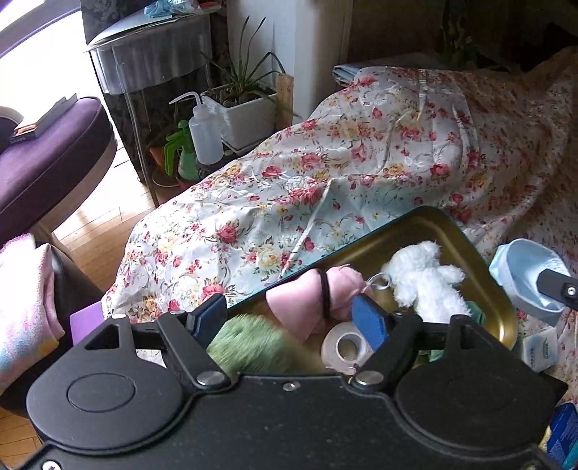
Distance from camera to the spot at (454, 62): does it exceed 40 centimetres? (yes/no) yes
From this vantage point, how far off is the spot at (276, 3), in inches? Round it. 14
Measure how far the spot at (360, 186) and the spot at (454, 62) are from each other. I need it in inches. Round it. 24
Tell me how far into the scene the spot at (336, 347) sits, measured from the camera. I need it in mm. 216
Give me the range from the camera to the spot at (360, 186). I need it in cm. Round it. 31
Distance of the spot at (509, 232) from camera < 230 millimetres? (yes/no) no
